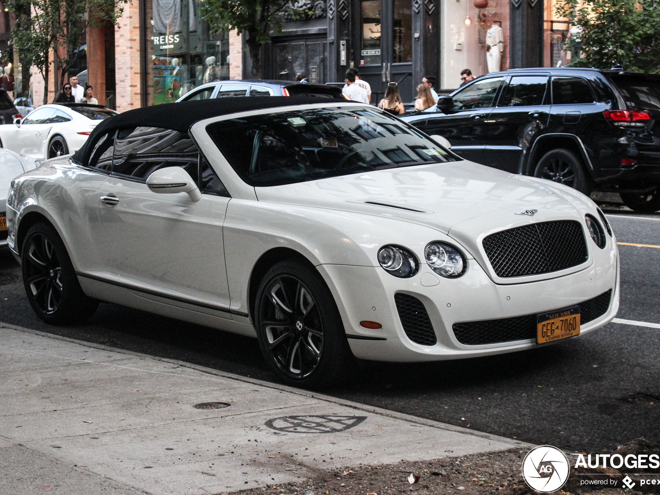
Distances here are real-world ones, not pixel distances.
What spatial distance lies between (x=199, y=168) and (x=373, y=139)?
118cm

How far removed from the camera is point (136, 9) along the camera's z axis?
30.0 meters

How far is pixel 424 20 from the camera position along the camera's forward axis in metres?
23.0

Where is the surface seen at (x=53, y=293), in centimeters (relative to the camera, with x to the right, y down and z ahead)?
(-206, 34, 727)

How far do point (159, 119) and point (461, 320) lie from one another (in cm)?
271

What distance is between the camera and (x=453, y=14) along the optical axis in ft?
75.3

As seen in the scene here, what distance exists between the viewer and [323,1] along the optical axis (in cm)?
2491

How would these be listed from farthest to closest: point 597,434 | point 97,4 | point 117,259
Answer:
point 97,4 > point 117,259 > point 597,434

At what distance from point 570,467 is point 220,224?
273 centimetres

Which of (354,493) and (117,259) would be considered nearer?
(354,493)

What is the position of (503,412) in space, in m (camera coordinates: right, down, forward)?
(0.87, 0.83, 4.93)

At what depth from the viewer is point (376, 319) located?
499 centimetres

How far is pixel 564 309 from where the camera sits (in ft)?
17.4

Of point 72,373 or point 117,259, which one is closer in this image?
point 72,373

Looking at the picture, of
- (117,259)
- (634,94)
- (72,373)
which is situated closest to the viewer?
(72,373)

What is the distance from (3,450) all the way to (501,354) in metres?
2.87

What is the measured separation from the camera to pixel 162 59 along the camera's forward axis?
2950 centimetres

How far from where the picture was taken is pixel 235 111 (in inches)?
251

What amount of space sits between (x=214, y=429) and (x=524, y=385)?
1879 mm

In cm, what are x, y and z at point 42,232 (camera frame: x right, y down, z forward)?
(-212, -11, 721)

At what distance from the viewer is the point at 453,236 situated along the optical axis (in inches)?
198

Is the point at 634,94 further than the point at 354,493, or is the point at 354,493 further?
the point at 634,94

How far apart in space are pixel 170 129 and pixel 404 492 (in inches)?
141
